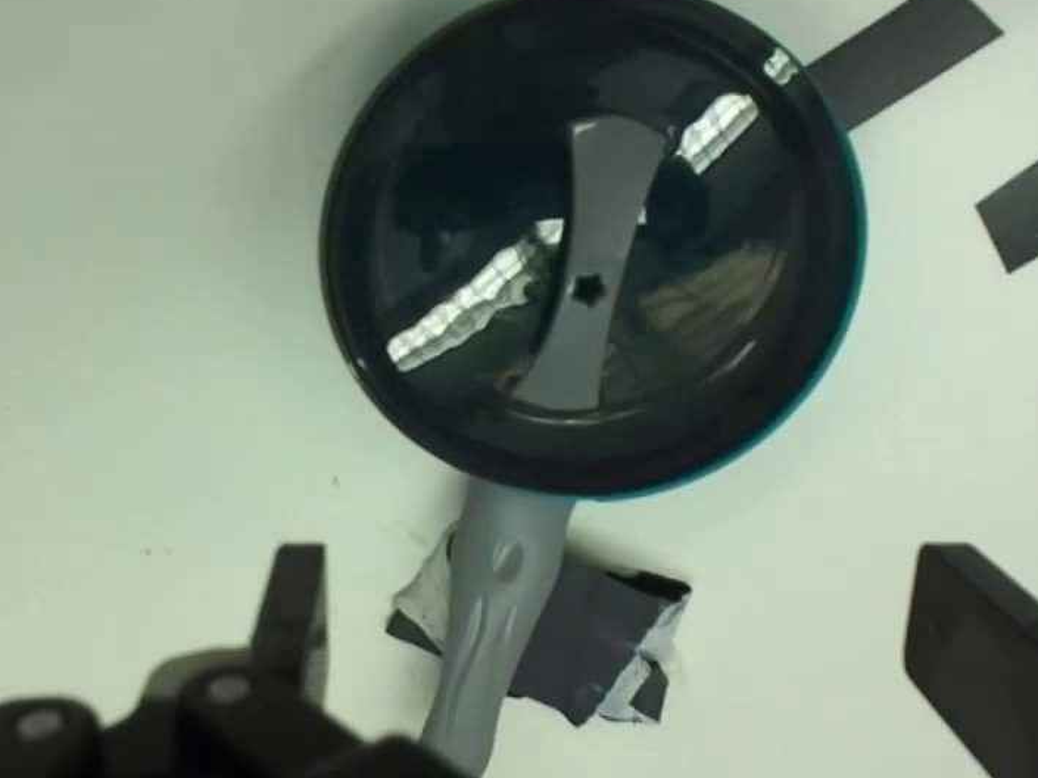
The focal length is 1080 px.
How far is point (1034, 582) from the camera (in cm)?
28.4
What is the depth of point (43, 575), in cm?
31.6
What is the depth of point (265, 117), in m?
0.254
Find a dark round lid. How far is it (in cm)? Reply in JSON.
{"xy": [589, 237], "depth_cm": 21.5}
